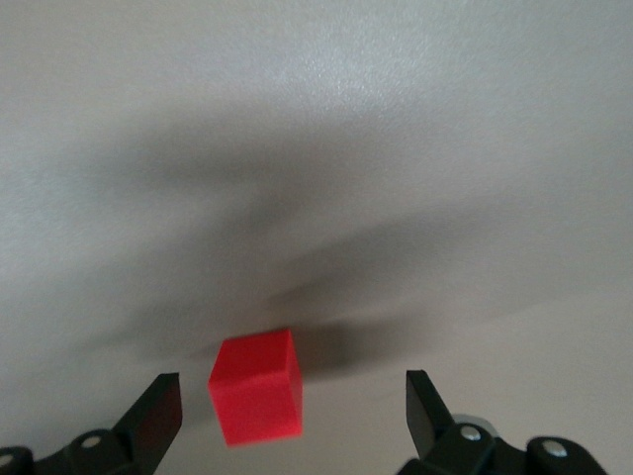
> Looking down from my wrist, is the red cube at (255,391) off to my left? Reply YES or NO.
YES
